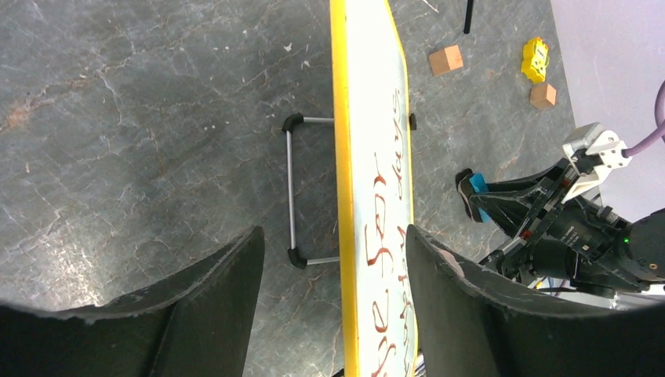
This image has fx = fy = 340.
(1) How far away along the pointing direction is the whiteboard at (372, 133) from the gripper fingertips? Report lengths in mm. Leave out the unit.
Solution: 59
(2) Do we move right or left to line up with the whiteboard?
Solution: right
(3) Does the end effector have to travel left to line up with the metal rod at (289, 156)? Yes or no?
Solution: yes
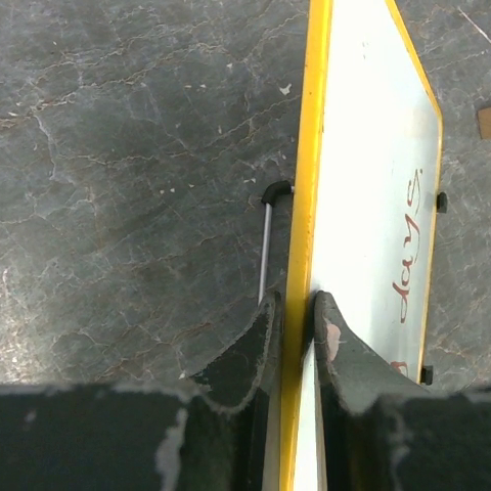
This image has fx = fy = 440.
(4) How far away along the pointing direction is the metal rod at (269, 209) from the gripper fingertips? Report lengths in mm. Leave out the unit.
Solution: 158
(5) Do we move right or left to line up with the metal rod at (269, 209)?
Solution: left
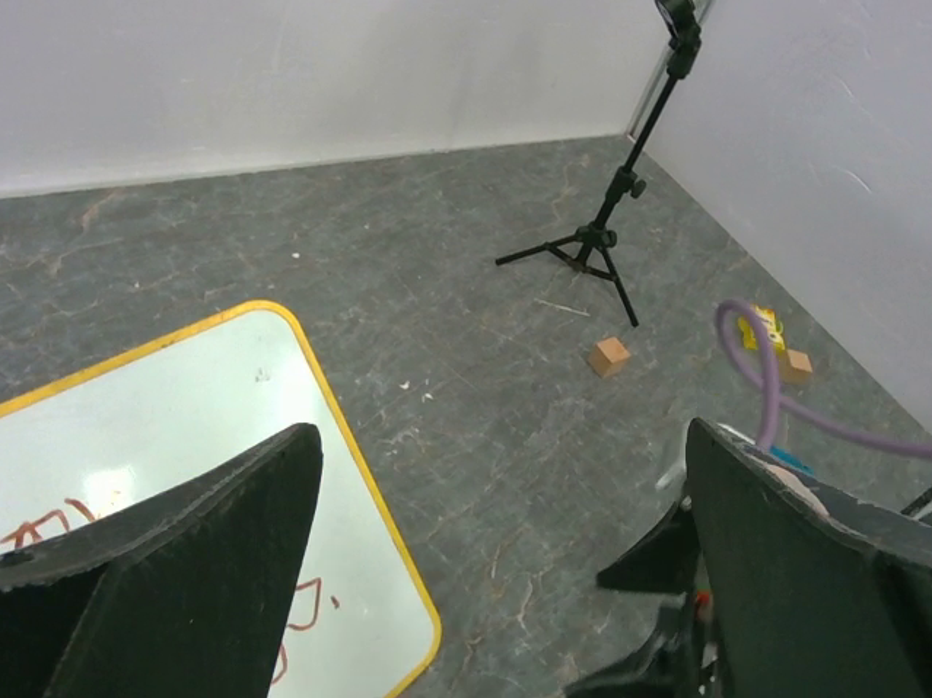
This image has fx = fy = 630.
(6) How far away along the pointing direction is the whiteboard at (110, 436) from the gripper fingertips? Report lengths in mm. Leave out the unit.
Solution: 94
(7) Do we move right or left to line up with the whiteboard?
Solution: left
